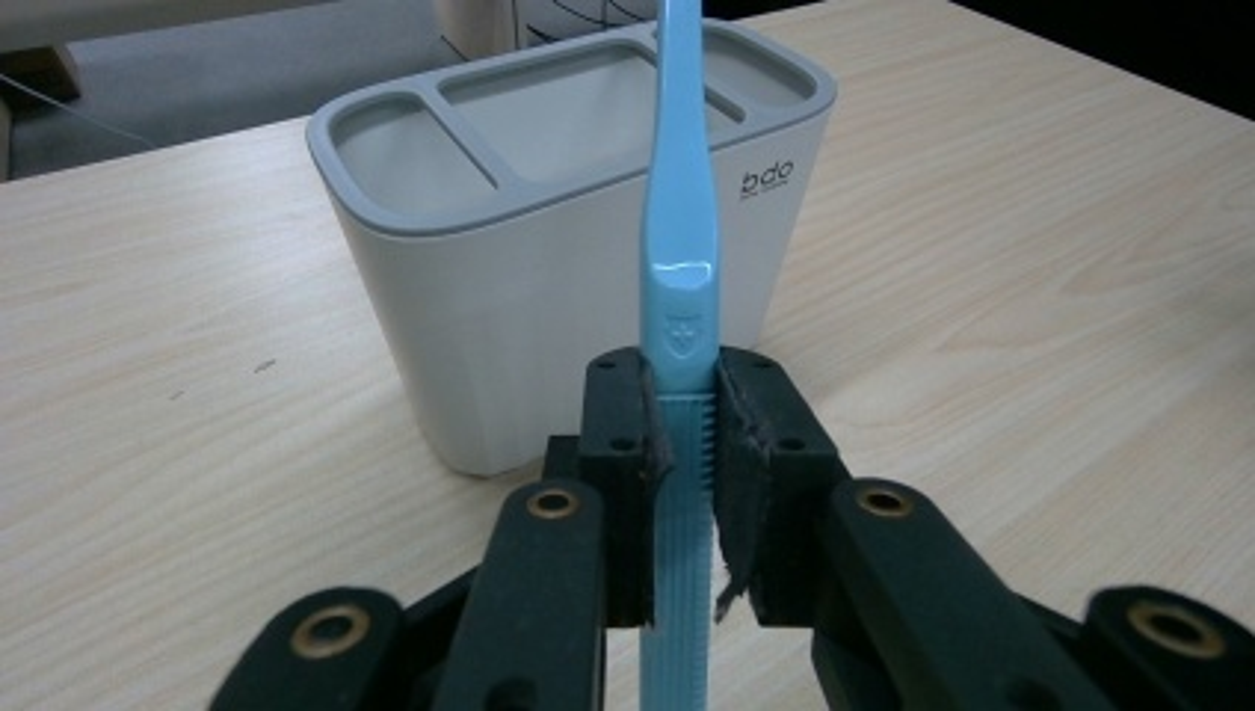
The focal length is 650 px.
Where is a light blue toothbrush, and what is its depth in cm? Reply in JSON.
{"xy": [679, 223], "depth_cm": 8.6}
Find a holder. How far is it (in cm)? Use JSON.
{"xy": [572, 223], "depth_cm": 15.9}
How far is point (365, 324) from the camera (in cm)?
27.7
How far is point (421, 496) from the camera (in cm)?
22.1
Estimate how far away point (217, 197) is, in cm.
33.8
